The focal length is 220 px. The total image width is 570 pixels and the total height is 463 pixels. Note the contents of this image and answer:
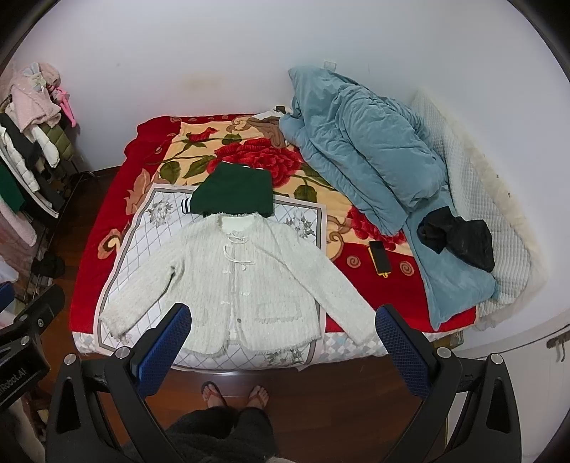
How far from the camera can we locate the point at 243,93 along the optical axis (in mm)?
1191

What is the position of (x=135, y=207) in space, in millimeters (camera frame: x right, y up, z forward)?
(-702, 159, 853)

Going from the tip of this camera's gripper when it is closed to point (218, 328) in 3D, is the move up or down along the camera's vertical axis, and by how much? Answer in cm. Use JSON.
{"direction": "down", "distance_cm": 23.9}

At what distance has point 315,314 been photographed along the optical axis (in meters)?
0.695

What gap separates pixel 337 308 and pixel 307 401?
610mm

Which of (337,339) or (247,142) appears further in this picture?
(247,142)

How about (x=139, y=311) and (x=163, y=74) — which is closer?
(x=139, y=311)

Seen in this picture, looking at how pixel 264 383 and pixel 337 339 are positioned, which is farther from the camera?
pixel 264 383

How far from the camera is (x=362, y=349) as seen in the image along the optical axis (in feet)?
2.174

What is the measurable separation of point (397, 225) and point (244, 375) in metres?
1.032

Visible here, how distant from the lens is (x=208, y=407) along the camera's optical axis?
2.660 feet

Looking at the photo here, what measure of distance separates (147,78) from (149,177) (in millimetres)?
781

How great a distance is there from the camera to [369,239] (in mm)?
899

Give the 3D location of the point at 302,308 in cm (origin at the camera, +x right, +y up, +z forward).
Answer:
(6.4, -22.4, 70.1)

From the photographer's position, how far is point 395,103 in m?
0.899

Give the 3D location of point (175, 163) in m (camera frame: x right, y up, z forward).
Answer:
(-0.582, 0.419, 1.024)

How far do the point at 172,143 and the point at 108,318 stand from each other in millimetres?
1022

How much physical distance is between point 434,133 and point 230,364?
1637 mm

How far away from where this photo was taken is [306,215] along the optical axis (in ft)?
3.032

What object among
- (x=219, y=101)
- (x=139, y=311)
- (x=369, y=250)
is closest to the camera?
(x=139, y=311)

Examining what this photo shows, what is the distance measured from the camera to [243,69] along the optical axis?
1.035m

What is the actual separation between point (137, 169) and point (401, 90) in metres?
1.789

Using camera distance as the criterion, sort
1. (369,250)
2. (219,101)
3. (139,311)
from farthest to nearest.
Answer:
(219,101) > (369,250) > (139,311)

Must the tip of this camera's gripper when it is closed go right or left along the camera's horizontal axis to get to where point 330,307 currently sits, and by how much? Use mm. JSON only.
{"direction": "right", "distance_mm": 159}

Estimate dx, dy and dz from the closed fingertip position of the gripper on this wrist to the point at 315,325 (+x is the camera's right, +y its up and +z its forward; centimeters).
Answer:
(10.1, -24.0, 54.3)

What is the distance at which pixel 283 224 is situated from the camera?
2.859ft

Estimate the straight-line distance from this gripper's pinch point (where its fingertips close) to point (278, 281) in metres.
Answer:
0.626
